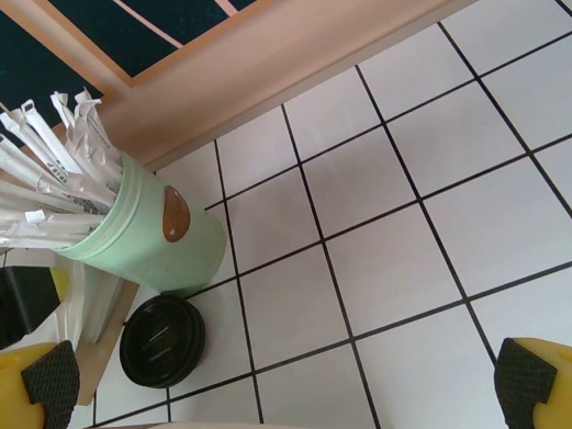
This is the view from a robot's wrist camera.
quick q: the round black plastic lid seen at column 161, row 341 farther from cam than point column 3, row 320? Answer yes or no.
yes
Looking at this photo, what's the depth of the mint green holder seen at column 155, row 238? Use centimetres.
around 39.4 cm
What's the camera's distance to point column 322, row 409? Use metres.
around 0.366 m
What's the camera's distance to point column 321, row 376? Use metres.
around 0.377 m
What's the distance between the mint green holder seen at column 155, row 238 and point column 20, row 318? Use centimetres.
around 12.9 cm
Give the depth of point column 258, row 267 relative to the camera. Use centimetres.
around 45.2 cm
